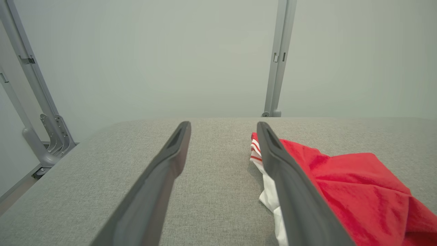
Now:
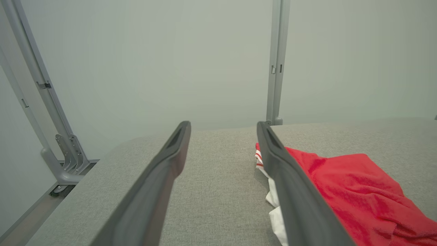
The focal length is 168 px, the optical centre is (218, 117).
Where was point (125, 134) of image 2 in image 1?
[114, 118]
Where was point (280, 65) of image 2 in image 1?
[284, 53]
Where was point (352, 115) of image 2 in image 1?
[353, 112]
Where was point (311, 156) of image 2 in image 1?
[312, 152]
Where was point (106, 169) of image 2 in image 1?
[82, 154]
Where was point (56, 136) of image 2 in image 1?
[41, 115]
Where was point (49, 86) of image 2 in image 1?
[32, 62]
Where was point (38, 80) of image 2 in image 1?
[21, 54]
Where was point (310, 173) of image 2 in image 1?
[312, 169]
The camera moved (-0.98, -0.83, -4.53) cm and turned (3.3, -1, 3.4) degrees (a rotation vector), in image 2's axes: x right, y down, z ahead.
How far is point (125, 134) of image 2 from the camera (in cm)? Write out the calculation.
In image 1: (114, 118)
Lens distortion: small
Without the rotation = (114, 118) rotated by (-3.3, 1, -3.4) degrees = (118, 134)
Shift in x = 118 − 125 = -7 px, too small to triangulate
Depth ≈ 83.6 cm
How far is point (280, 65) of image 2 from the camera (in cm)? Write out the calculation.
In image 1: (284, 53)
Lens distortion: small
Without the rotation = (284, 53) rotated by (-3.3, 1, -3.4) degrees = (282, 60)
Shift in y = 60 − 65 = -5 px, too small to triangulate
Depth ≈ 73.8 cm
